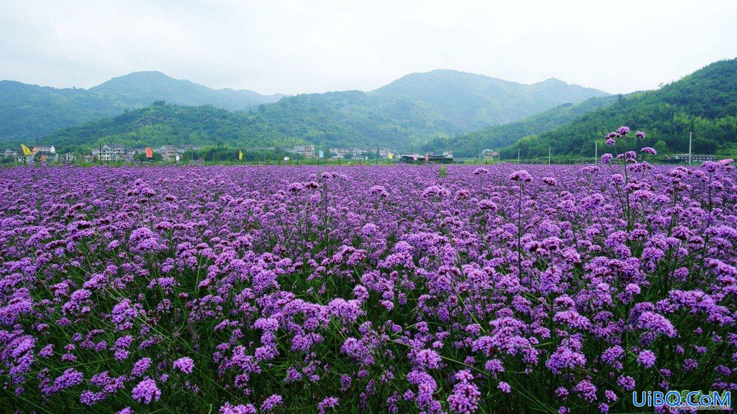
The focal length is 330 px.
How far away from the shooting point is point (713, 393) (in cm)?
263

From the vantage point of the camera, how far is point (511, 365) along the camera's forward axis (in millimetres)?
3215

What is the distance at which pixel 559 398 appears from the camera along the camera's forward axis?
2.85 metres

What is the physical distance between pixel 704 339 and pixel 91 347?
6498 mm

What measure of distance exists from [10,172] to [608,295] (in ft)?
101

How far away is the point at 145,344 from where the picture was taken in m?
3.48

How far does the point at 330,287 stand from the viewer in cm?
487

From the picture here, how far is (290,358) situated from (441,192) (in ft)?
10.3

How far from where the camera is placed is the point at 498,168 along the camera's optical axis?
2134cm

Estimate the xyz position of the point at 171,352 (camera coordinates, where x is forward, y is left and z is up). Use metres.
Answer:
(3.81, 2.25, -1.66)

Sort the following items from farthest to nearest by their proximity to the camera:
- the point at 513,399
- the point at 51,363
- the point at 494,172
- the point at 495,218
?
the point at 494,172 > the point at 495,218 > the point at 51,363 > the point at 513,399

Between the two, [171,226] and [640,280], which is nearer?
[640,280]

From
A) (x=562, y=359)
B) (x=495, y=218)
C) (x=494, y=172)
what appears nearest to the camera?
(x=562, y=359)

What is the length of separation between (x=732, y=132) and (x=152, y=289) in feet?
271

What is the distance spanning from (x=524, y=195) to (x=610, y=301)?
728 cm

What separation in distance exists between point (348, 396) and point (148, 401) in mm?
1815

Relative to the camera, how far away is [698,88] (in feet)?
247

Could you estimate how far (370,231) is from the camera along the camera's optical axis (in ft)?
15.0

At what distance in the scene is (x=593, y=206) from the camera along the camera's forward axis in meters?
4.40

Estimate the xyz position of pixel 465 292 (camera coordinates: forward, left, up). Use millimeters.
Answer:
(3795, -1100, -967)

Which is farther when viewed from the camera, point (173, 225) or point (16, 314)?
point (173, 225)

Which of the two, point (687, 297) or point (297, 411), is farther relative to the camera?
point (297, 411)

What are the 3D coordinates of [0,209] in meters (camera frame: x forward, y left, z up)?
(8.97, 9.90, -0.07)
